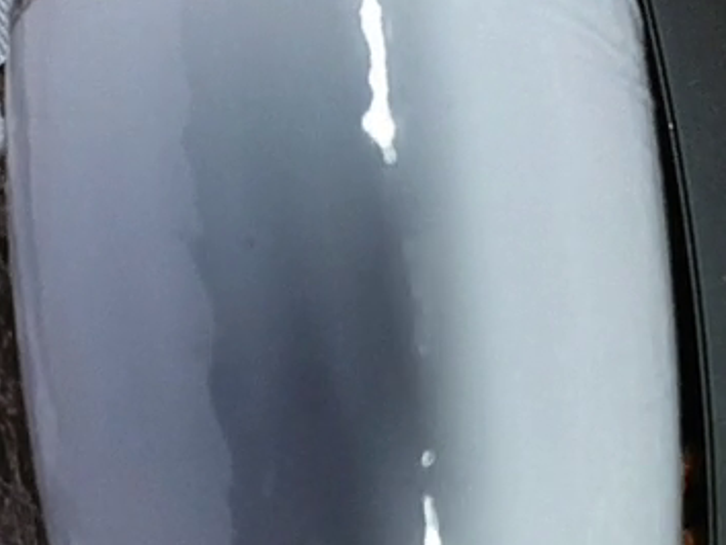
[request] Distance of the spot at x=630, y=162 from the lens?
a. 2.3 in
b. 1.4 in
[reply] a
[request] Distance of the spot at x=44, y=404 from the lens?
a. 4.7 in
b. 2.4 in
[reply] b
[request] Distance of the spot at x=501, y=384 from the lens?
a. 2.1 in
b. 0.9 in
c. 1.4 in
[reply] a
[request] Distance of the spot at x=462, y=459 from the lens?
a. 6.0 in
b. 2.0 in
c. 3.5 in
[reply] b
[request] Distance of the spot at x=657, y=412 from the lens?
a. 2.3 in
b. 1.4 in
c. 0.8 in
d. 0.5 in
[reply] a
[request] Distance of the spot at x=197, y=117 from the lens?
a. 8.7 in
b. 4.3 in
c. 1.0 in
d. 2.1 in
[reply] d
